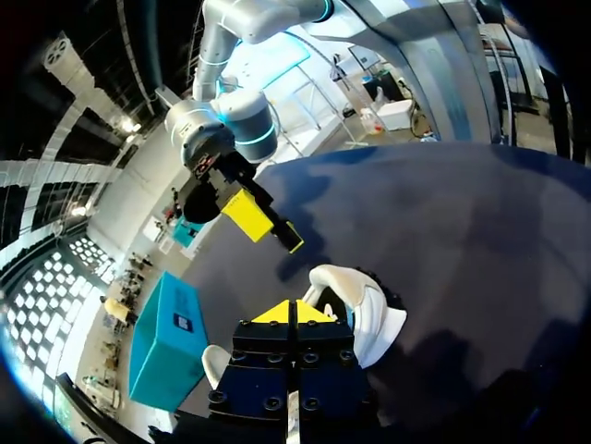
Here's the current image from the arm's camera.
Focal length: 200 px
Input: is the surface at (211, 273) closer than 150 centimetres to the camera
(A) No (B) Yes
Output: B
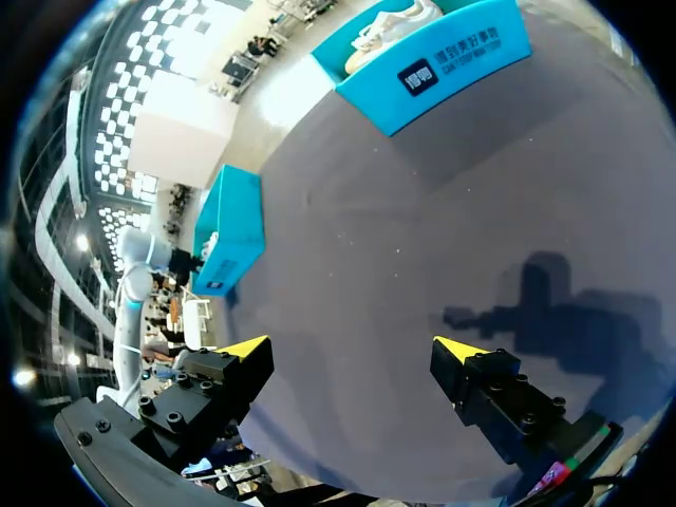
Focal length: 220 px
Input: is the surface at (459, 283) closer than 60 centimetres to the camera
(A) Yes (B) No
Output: A
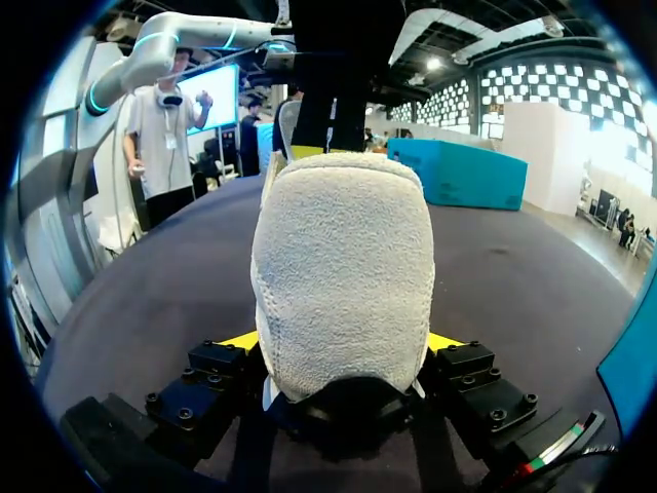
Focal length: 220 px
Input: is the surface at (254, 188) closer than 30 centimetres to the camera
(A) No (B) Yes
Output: A
